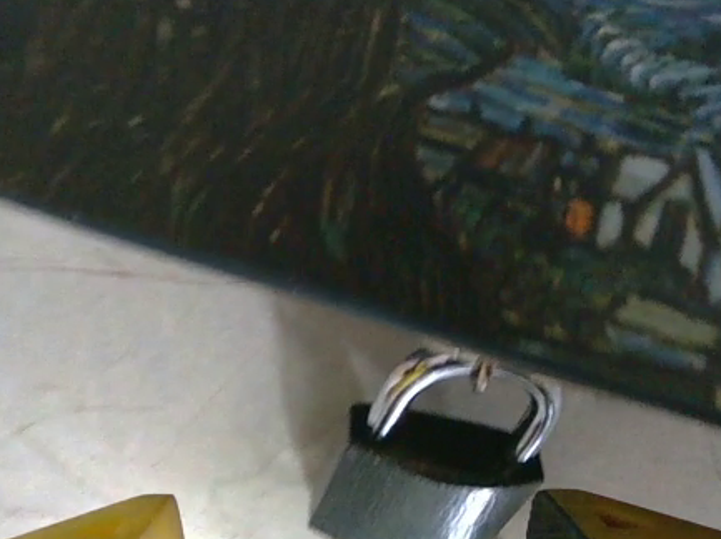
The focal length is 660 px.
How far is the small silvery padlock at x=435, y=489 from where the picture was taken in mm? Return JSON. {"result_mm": 98}
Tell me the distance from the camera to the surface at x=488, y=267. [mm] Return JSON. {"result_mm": 55}
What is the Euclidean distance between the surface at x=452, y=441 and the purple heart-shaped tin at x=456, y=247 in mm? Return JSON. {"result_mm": null}
